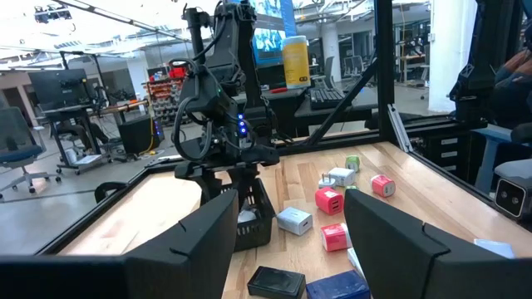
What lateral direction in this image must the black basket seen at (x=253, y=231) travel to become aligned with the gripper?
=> right
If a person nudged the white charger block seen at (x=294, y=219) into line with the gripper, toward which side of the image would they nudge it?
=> left
